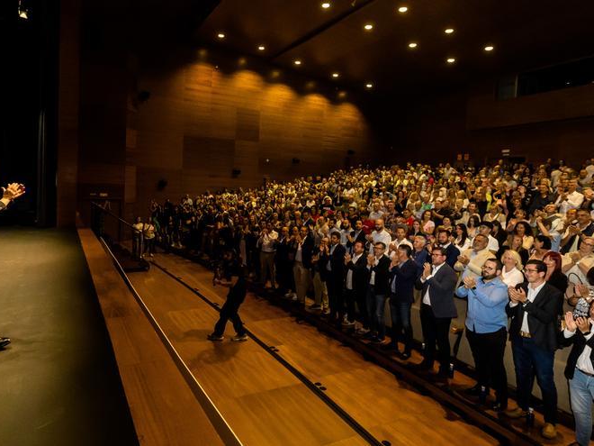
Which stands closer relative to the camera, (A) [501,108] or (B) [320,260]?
(B) [320,260]

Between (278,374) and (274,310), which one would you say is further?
(274,310)

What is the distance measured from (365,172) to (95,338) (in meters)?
13.5

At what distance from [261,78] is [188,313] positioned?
12.8 metres

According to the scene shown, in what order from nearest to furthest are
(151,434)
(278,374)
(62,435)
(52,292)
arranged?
(62,435), (151,434), (52,292), (278,374)

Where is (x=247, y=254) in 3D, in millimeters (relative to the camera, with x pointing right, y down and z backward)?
(-1178, 736, -9412)

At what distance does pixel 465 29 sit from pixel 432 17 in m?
1.28

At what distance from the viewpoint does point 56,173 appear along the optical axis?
1033 cm

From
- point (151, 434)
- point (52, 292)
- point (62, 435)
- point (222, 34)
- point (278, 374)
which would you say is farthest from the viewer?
point (222, 34)

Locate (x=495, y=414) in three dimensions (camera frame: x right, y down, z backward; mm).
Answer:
(1897, 1829, -3936)

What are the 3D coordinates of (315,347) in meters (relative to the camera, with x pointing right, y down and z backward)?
(0.25, 1.76, -5.73)

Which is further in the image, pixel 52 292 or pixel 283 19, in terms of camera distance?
pixel 283 19

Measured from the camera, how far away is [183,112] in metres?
15.2

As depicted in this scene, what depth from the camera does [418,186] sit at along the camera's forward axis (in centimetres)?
923

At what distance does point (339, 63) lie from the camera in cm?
1603

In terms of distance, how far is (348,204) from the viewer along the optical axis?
1087 cm

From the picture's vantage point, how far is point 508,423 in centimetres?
374

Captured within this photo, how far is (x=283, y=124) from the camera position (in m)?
17.8

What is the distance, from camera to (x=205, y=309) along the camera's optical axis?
22.5 feet

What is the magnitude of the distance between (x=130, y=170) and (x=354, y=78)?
33.6 feet

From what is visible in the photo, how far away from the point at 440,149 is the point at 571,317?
15575 millimetres

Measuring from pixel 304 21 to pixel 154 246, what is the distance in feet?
27.1

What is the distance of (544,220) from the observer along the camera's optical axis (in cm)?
580
